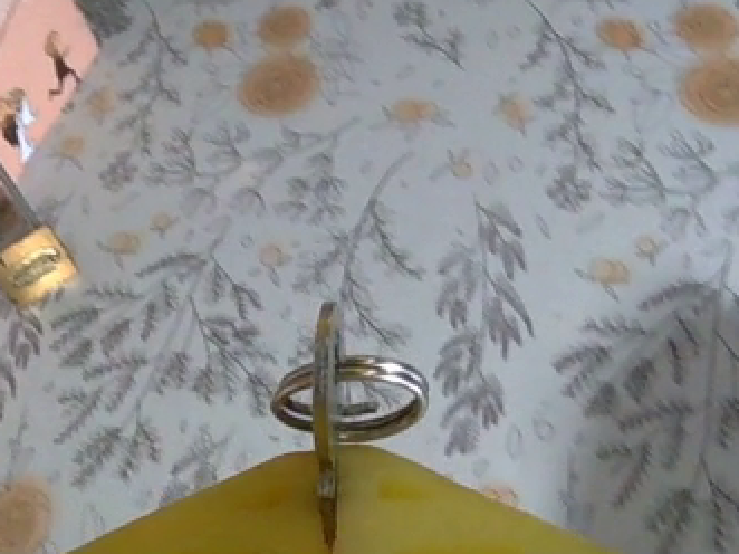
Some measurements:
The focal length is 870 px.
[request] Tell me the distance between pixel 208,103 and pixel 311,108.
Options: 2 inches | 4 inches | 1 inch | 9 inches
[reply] 2 inches
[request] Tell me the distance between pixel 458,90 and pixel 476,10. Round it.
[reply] 2 inches
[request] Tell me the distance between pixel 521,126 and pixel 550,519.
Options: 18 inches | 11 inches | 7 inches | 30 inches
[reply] 7 inches
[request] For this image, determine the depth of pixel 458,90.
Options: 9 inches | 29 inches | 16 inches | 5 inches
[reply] 16 inches
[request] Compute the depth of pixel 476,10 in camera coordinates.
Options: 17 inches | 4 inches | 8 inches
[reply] 17 inches
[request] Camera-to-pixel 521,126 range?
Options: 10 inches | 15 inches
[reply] 15 inches
